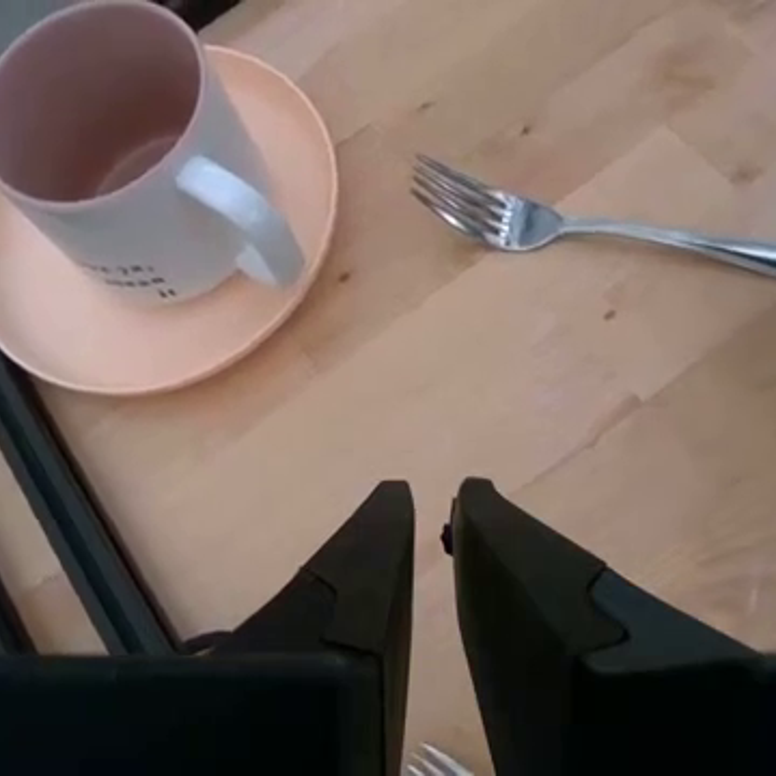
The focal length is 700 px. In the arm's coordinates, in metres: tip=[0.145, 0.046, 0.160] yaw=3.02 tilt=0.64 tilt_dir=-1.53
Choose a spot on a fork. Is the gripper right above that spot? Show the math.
Fork: pixel (636, 227)
Spot straight below the gripper: (440, 566)
Offset right in the image ≈ 0.091 m
Offset up in the image ≈ 0.143 m
Image right, in the arm's axes = (cos(yaw), sin(yaw)) = (cos(3.02), sin(3.02)) = (-0.993, 0.121)
Image up, in the arm's axes = (-sin(yaw), cos(yaw)) = (-0.121, -0.993)
Move = offset right × image right + offset up × image up = 0.091 × (-0.993, 0.121) + 0.143 × (-0.121, -0.993) = (-0.108, -0.131) m
Target = tip + move = (0.145, 0.046) + (-0.108, -0.131) = (0.037, -0.085) m
Distance to move = √((-0.108)² + (-0.131)²) = 0.170 m
Lined up (within 0.02 m)? 0.170 ≥ 0.02, so no
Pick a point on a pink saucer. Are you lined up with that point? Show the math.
Pink saucer: pixel (130, 324)
Spot straight below the gripper: (440, 566)
Offset right in the image ≈ -0.140 m
Offset up in the image ≈ 0.112 m
Image right, in the arm's axes = (cos(yaw), sin(yaw)) = (cos(3.02), sin(3.02)) = (-0.993, 0.121)
Image up, in the arm's axes = (-sin(yaw), cos(yaw)) = (-0.121, -0.993)
Move = offset right × image right + offset up × image up = -0.140 × (-0.993, 0.121) + 0.112 × (-0.121, -0.993) = (0.125, -0.128) m
Target = tip + move = (0.145, 0.046) + (0.125, -0.128) = (0.270, -0.082) m
Distance to move = √(0.125² + (-0.128)²) = 0.179 m
Lined up (within 0.02 m)? 0.179 ≥ 0.02, so no
